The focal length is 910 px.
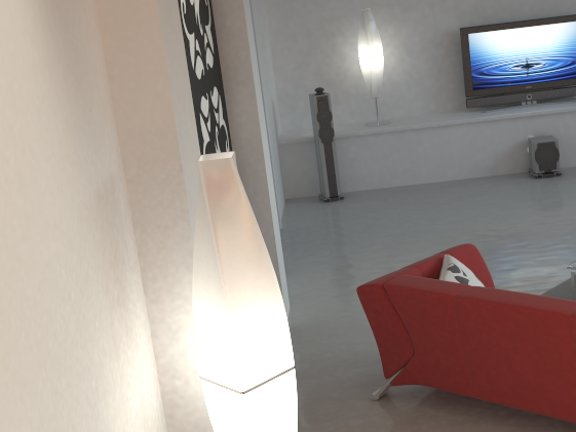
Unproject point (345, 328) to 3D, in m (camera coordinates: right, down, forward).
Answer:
(0.38, 0.74, 6.06)

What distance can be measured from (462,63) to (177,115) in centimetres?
734

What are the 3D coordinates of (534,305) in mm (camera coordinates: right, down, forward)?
(1107, 401, 4075)

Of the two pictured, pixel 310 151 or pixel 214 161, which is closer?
pixel 214 161

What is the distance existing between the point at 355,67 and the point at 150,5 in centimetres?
721

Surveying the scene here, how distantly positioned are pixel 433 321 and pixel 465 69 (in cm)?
576

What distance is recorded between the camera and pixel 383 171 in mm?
9677

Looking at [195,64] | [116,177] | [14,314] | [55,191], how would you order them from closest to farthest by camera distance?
[14,314]
[55,191]
[116,177]
[195,64]

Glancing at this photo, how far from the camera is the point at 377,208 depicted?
8.93 m

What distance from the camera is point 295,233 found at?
8451mm

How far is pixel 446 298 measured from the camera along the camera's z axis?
4.36 meters

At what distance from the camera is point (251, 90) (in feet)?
19.1

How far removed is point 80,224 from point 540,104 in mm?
7979

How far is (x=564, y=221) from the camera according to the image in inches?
305

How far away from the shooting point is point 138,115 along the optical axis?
10.0 feet

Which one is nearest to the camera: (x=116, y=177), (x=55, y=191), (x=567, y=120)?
(x=55, y=191)

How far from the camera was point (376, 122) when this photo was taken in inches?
390

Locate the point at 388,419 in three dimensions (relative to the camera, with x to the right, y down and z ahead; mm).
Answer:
(526, 1058, 4790)

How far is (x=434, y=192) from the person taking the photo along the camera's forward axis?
9267mm

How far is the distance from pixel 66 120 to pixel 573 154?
7893 millimetres

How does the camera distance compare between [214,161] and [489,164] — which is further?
[489,164]

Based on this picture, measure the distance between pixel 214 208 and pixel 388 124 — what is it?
7.10 meters

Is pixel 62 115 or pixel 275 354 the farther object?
pixel 275 354
